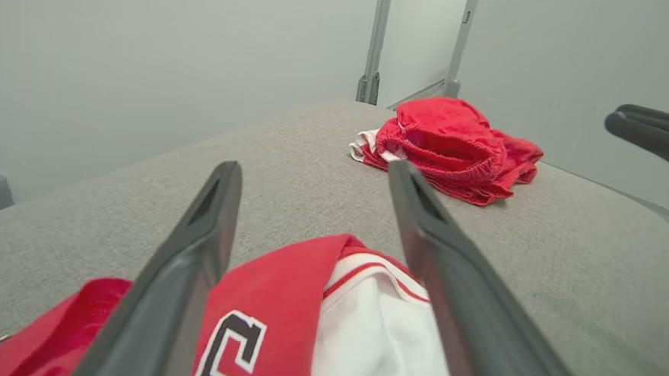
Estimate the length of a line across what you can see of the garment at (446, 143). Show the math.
Real size: about 16.9 cm
Endpoints: (386, 121), (533, 176)
Apparent size = sqrt((533 - 386)^2 + (176 - 121)^2) = 157 px
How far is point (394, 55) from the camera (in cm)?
129.3
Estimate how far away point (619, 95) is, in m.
0.96
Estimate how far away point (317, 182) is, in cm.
35.4
